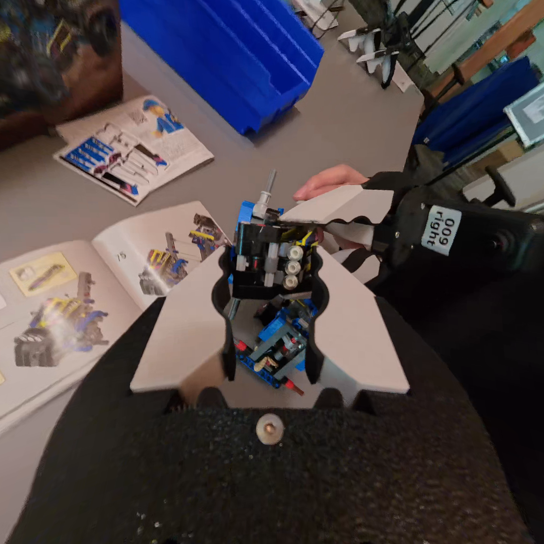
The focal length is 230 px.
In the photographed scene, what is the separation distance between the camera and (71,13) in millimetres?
185

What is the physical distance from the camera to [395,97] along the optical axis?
3.183 feet

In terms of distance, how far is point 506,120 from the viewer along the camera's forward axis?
1895mm

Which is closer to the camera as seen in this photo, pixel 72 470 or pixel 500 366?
pixel 72 470

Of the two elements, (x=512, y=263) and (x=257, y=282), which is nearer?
(x=257, y=282)

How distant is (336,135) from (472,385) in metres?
0.546

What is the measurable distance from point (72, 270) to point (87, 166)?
0.122 metres

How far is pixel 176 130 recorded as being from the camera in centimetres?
30.1

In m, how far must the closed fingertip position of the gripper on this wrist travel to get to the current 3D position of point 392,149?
0.787

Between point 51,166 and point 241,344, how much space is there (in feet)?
0.840

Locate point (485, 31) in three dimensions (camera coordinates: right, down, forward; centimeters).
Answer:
(336.6, -380.5, 360.3)

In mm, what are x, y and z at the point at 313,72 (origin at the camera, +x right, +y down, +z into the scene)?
(78, -374, 427)

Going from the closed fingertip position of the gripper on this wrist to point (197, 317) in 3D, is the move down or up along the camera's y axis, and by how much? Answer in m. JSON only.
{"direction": "down", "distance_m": 0.031}

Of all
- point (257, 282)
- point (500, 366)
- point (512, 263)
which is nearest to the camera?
point (257, 282)

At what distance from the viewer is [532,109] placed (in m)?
1.156

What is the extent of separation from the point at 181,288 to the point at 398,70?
161.4cm

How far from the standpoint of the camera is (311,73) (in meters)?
0.430

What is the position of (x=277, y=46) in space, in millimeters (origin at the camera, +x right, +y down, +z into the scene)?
(11, -420, 426)

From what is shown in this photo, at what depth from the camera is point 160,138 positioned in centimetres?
28.7

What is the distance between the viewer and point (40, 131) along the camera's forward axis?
226 millimetres

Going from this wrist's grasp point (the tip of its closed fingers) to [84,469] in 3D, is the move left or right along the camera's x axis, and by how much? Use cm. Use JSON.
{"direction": "left", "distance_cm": 3.9}

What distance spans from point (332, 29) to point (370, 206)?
1146 mm

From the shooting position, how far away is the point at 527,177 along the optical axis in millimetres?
2901

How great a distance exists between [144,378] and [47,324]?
0.573 ft

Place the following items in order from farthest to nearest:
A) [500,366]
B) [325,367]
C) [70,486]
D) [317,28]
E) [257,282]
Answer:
[317,28] → [500,366] → [257,282] → [325,367] → [70,486]

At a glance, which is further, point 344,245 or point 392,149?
point 392,149

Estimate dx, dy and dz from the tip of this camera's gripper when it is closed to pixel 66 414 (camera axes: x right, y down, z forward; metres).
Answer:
(-0.051, 0.050, -0.096)
